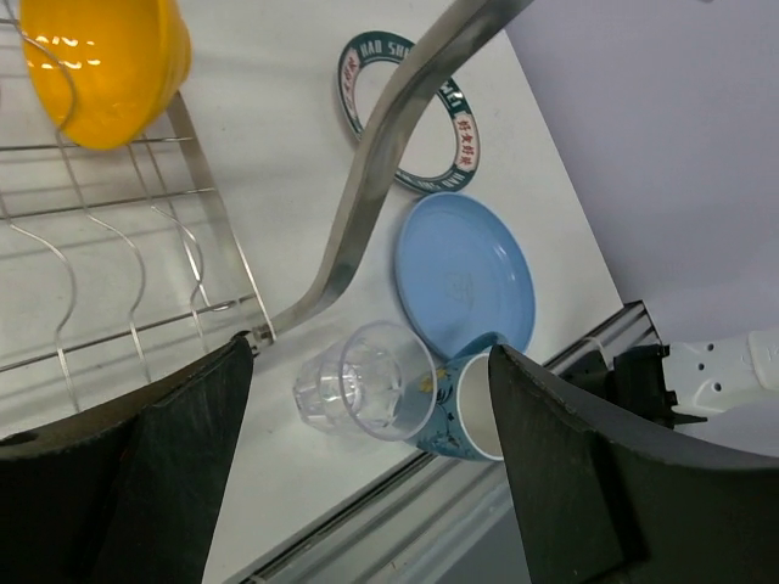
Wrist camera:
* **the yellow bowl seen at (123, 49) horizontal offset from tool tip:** 15.9 centimetres left
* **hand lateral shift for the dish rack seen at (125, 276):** 18.0 centimetres left
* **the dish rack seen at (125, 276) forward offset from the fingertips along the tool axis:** 13.8 centimetres
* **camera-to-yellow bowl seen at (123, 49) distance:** 28.9 centimetres
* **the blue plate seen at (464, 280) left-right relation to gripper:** right
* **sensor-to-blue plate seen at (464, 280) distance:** 53.0 centimetres
